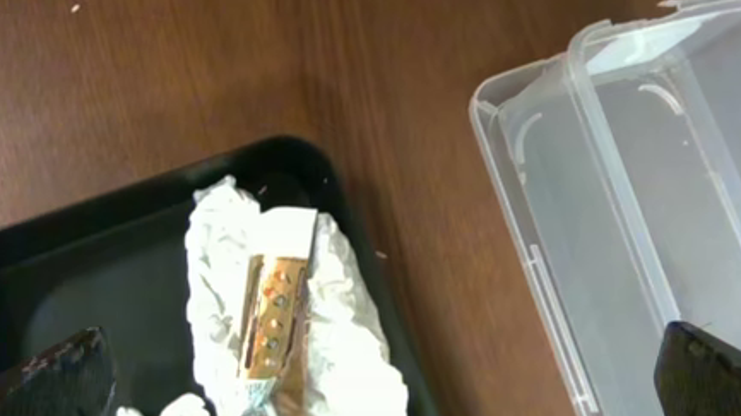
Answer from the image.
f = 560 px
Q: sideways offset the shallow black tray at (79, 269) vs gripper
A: left by 15.2 cm
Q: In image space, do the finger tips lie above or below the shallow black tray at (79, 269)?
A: below
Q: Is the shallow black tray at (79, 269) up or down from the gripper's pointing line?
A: down
